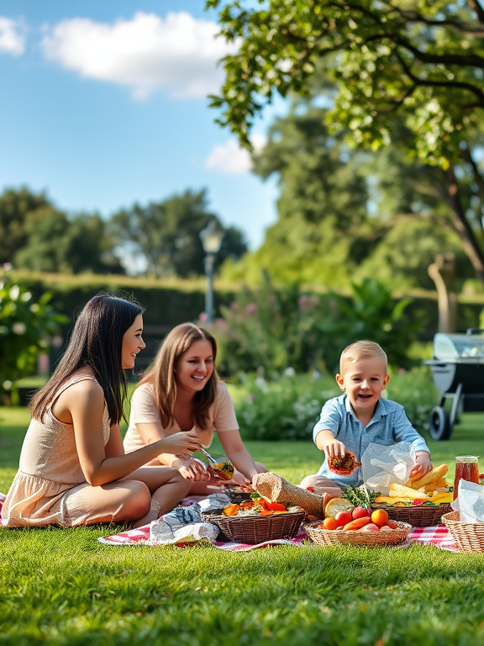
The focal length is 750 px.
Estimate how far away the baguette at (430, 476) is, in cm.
464.1
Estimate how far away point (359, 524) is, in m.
3.80
